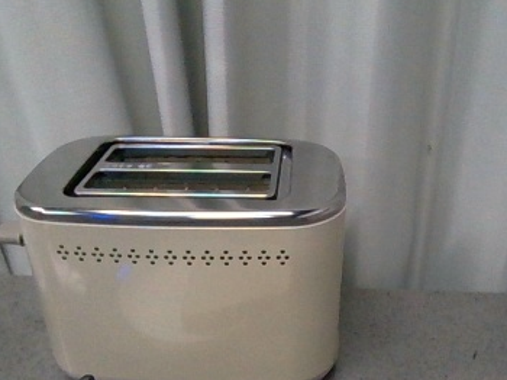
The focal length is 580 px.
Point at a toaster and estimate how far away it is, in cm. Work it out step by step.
Location: (184, 255)
Endpoints: (31, 264), (341, 271)
Apparent size = √((341 − 31)² + (271 − 264)²) = 310 px
Physical size ≈ 23.4 cm
Distance from the camera = focal length × physical size / apparent size = 580 × 23.4 / 310 = 43.8 cm
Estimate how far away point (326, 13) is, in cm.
54.1
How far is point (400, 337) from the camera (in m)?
0.570
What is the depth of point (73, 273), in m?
0.428
